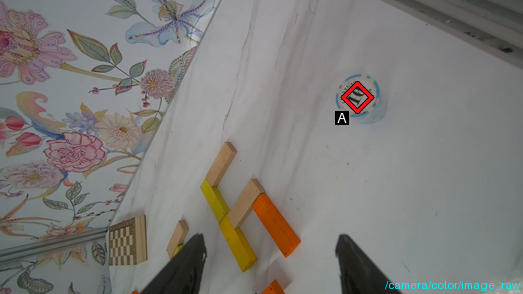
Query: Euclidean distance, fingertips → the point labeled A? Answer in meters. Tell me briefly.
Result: 0.154 m.
